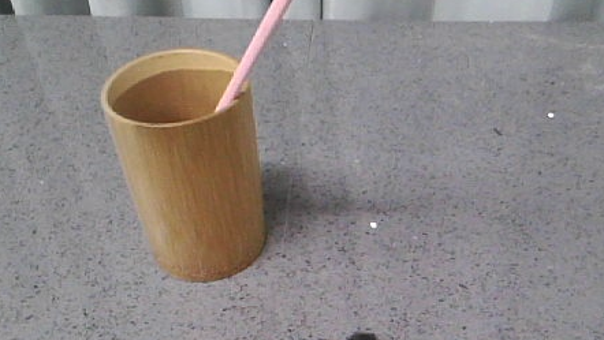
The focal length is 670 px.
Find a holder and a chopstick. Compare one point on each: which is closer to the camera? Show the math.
Holder: pixel (187, 183), depth ≈ 38.1 cm
Chopstick: pixel (263, 36), depth ≈ 33.3 cm
Comparison: 33.3 < 38.1
Answer: chopstick
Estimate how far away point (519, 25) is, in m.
0.692
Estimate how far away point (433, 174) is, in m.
0.524
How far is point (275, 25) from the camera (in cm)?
32.8
